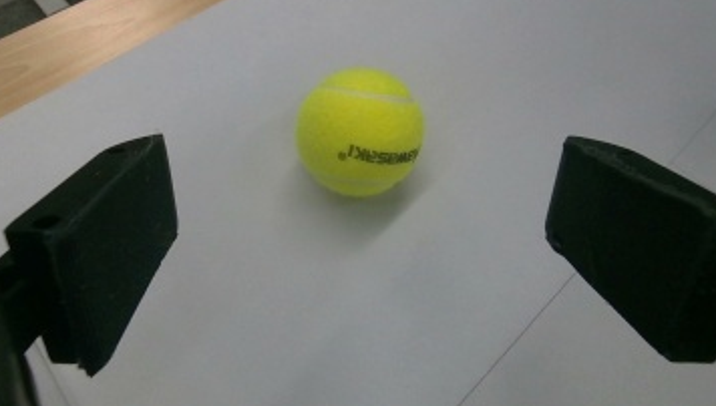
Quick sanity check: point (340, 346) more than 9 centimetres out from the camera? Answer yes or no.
Yes

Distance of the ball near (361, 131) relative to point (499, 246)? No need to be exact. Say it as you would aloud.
Ten centimetres

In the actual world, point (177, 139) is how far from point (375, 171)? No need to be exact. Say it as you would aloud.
Thirteen centimetres

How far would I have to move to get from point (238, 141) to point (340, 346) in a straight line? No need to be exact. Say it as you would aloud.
Thirteen centimetres

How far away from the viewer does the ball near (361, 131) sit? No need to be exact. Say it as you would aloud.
Twenty centimetres

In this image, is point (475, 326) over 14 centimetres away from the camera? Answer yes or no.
Yes

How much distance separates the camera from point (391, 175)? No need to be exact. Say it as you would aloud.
Twenty-two centimetres

